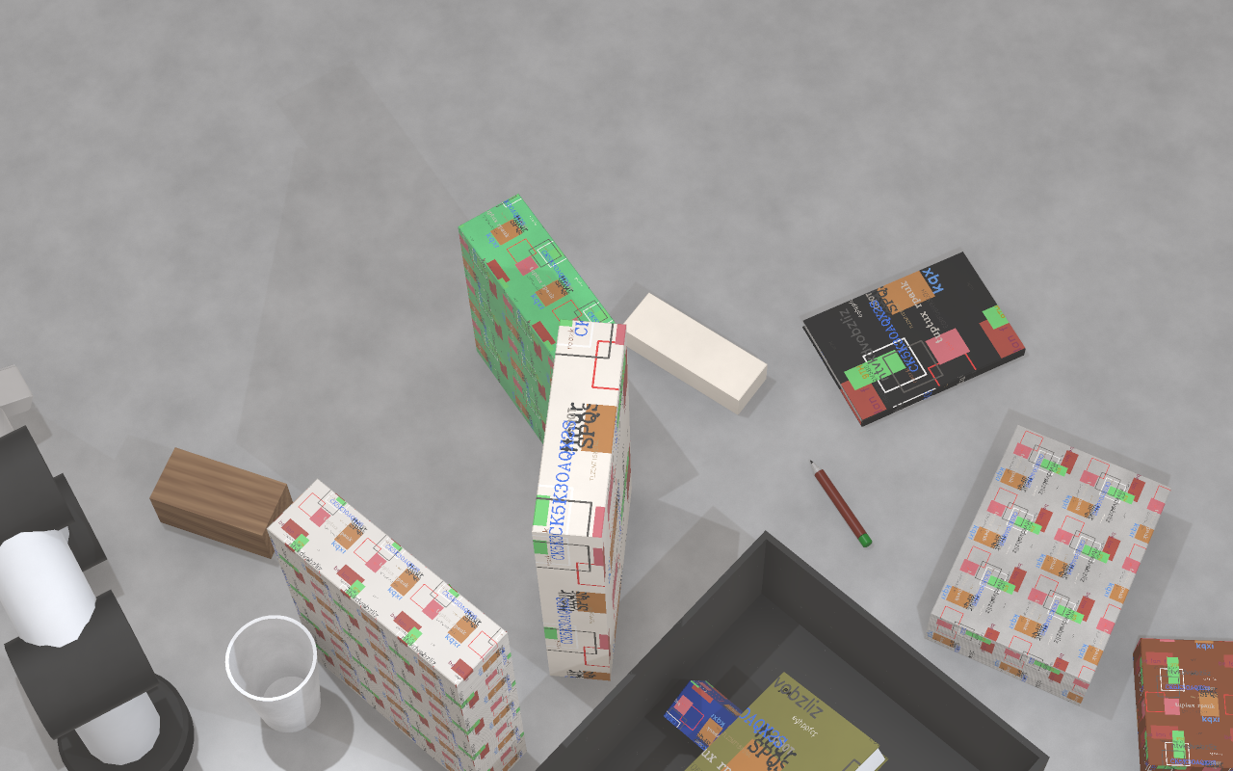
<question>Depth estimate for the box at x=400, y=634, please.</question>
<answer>From the lens, the box at x=400, y=634 is about 1.73 m away.</answer>
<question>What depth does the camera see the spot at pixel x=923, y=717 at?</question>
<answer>From the lens, the spot at pixel x=923, y=717 is about 1.96 m away.</answer>
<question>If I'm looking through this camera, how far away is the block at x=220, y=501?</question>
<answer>Measured from the camera, the block at x=220, y=501 is 2.03 m away.</answer>
